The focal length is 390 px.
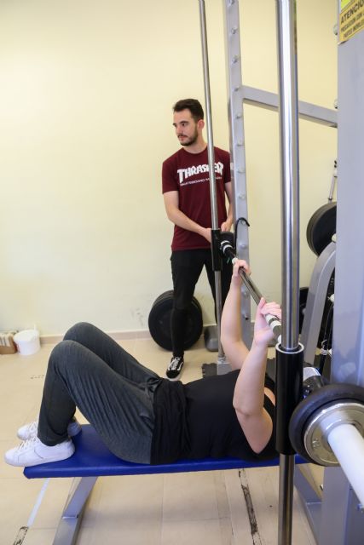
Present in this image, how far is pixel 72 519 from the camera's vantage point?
140 centimetres

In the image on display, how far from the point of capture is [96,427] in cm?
119

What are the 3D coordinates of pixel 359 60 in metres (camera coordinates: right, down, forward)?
(0.26, -0.31, 0.57)

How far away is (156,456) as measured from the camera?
1.16 meters

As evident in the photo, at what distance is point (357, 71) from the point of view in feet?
1.90

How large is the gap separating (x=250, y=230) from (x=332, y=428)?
2.22 meters

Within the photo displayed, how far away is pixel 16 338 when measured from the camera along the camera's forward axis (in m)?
2.77

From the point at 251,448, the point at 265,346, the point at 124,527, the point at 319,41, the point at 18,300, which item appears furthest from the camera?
the point at 18,300

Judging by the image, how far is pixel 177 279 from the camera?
232 centimetres

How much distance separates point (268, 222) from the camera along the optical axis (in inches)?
105

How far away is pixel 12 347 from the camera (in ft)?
9.20

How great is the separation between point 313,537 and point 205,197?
1667 millimetres

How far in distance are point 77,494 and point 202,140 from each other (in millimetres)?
1840

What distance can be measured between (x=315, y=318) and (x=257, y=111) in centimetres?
143

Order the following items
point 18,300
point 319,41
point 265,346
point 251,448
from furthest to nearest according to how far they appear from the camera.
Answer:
point 18,300 → point 319,41 → point 251,448 → point 265,346

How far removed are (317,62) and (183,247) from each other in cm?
147

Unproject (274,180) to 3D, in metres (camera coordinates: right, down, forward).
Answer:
(0.63, -0.63, 2.60)

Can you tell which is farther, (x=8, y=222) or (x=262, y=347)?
(x=8, y=222)

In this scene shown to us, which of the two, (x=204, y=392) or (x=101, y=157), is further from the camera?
(x=101, y=157)

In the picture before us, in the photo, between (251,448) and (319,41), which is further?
(319,41)

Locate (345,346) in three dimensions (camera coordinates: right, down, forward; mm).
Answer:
(293, 132, 690)

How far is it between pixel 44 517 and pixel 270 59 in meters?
2.70

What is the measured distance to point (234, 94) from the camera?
1471 millimetres
